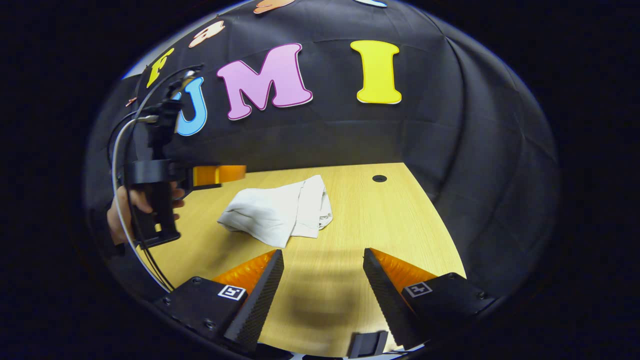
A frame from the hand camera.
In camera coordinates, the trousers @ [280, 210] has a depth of 17 inches.
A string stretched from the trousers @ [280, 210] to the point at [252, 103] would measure 18 inches.
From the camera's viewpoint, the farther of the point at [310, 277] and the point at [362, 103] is the point at [362, 103].
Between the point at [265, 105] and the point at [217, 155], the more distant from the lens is the point at [217, 155].
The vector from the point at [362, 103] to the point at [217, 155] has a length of 29 inches.
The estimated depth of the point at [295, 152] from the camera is 26 inches.
